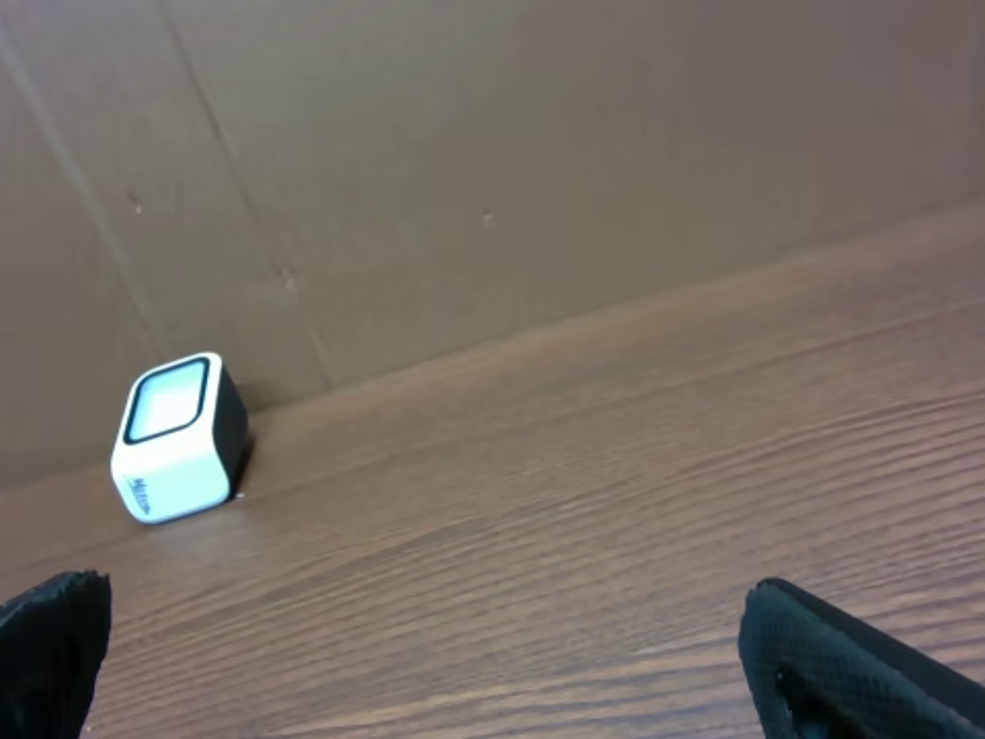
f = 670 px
Give the depth of the small white box relative to the camera. Report lengths in inches.
roughly 20.4 inches
Can I get the width of the small white box in inches?
roughly 4.4 inches
